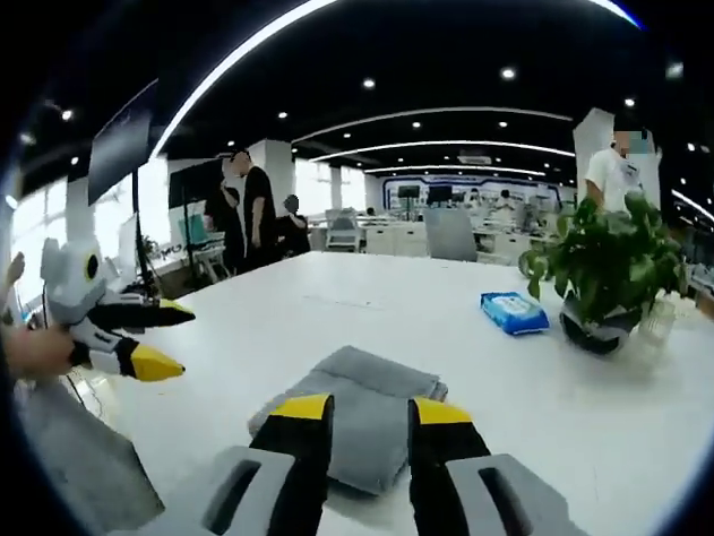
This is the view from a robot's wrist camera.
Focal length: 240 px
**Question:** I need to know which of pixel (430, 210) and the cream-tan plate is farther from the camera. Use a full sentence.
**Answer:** I don't see the cream-tan plate anywhere in the frame.

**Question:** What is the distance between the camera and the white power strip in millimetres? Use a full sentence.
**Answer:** I can't tell, because I don't see any white power strip.

